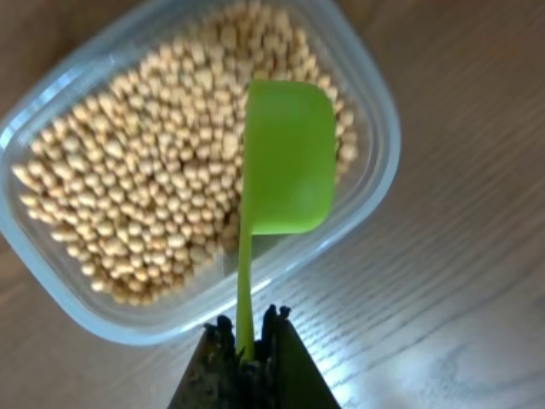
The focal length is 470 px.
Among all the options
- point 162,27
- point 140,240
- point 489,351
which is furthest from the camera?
point 489,351

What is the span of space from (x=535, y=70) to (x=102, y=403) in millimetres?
312

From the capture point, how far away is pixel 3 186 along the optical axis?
0.179 meters

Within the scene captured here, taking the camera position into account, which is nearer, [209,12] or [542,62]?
[209,12]

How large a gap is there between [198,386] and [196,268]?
140 millimetres

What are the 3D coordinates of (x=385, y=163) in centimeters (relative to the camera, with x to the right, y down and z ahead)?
(4.3, -1.6, 18.2)

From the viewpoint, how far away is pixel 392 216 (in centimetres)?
26.5

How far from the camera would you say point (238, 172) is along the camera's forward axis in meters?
0.213

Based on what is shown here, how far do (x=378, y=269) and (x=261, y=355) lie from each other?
193mm

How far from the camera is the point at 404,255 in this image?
0.270 meters

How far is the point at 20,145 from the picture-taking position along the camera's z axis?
17.9 cm

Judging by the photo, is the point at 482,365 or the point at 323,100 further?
the point at 482,365

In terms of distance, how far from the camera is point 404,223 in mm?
266

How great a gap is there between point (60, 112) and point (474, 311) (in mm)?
246

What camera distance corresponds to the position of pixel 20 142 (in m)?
0.179

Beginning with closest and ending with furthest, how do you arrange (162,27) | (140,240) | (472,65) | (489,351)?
(162,27)
(140,240)
(472,65)
(489,351)

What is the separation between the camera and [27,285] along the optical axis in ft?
0.860

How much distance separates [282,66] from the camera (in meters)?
0.198

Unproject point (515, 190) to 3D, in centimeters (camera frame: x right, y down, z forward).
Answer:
(13.3, -0.8, 26.5)

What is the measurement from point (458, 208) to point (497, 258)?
3.8cm

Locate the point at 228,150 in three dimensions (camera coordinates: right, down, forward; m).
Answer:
(-0.020, -0.024, 0.205)

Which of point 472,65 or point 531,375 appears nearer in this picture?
point 472,65

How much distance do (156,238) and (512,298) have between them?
0.208 meters
